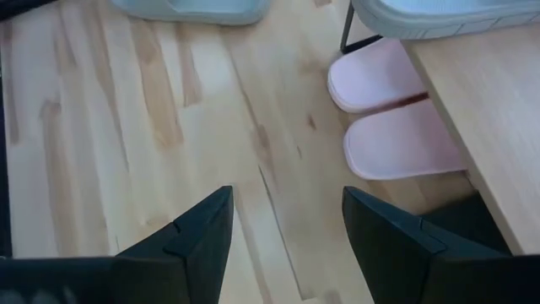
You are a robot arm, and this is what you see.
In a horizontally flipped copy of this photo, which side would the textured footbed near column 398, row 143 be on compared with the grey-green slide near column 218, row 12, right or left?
left
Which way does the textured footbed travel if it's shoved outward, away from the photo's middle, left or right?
right
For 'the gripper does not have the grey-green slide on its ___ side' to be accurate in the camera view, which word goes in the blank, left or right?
right
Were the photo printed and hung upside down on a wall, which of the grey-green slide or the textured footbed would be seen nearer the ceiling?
the textured footbed
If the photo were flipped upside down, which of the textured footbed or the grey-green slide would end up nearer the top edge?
the textured footbed
